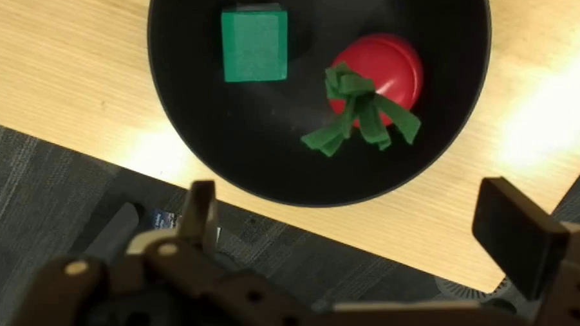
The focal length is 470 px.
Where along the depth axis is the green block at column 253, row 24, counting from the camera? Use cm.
It's about 26.7 cm away.
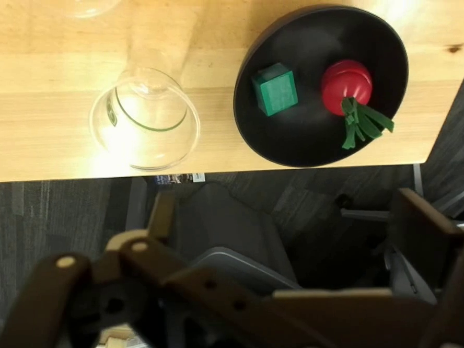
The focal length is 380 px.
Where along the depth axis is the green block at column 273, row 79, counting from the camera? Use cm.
It's about 39.4 cm away.
